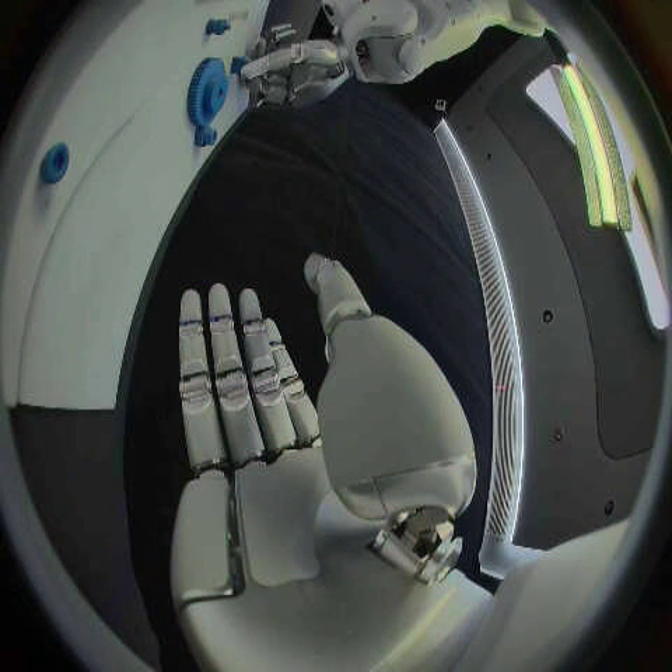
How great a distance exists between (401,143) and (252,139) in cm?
120.2

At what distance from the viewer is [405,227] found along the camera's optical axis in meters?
0.856

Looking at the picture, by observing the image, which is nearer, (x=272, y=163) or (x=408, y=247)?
(x=272, y=163)

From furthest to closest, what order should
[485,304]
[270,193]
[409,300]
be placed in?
[485,304]
[409,300]
[270,193]

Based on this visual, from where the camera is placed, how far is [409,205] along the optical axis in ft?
3.057

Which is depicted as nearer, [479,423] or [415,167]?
[479,423]

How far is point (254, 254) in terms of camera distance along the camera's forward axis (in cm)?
49.8

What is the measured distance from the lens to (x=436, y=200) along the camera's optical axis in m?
1.123

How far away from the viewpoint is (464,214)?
1.321m

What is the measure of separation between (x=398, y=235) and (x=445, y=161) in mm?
1737

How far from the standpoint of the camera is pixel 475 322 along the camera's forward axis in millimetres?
972

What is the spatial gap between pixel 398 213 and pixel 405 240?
0.137 m

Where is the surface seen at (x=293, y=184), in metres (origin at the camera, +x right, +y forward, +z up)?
(-0.144, 0.612, 0.454)

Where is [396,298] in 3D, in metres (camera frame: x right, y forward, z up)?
(0.258, 0.716, 0.115)

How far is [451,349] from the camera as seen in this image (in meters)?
0.812

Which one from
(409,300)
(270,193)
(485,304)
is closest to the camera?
(270,193)

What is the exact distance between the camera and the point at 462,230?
4.000 ft

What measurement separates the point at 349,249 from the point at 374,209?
0.281m

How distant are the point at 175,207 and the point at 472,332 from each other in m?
1.282

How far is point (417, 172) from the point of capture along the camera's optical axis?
1112 mm

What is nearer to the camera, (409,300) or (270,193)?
(270,193)

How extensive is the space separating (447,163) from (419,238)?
155.8 centimetres

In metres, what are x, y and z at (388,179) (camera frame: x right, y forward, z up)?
(0.322, 0.903, 0.706)
